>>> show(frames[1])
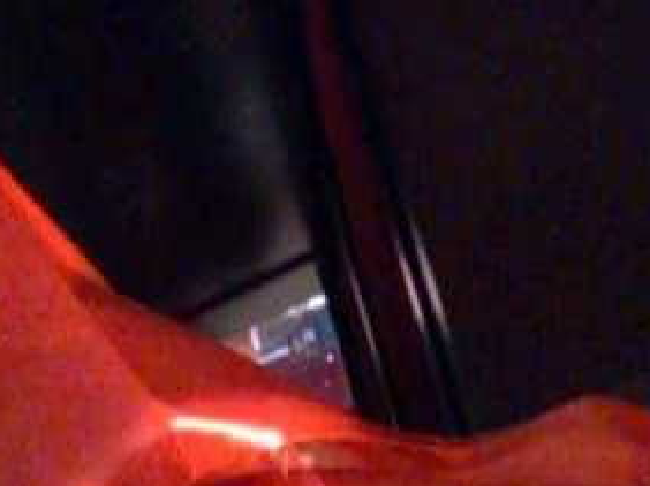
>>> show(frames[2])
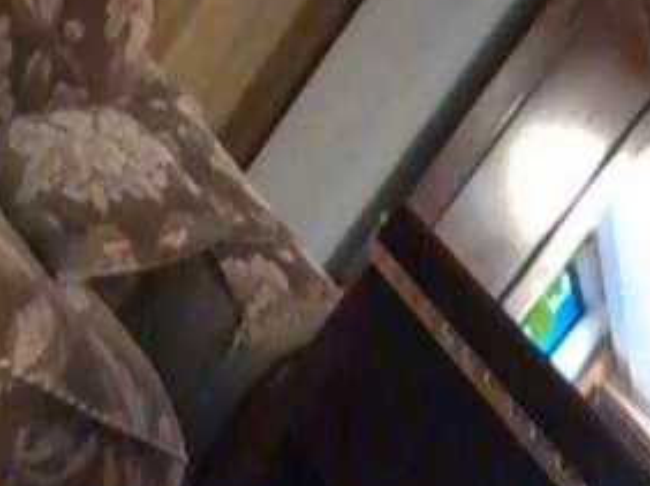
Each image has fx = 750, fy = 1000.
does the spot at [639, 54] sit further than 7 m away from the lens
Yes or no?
No.
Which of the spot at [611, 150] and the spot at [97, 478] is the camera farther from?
The spot at [611, 150].
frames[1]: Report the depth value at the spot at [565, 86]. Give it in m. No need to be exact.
0.38 m.
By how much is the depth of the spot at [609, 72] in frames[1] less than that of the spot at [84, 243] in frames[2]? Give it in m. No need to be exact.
0.79 m.
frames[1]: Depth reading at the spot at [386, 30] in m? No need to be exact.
0.38 m.
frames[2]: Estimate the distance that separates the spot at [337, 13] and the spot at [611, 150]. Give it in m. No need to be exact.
1.24 m.
